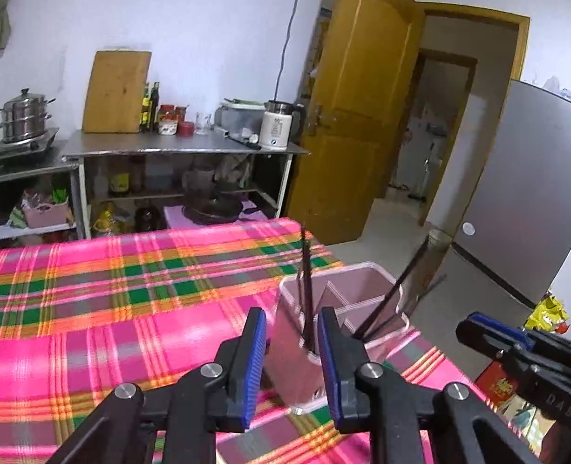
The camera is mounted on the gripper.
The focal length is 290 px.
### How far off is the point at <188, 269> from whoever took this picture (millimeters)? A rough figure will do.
498 mm.

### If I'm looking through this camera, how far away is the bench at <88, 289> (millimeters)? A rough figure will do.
389 mm.

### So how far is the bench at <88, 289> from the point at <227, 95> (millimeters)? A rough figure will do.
1458 mm.

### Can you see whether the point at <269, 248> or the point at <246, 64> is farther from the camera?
The point at <246, 64>.

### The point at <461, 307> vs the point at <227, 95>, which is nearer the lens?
The point at <461, 307>.

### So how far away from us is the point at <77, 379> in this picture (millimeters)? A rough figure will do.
251 mm.

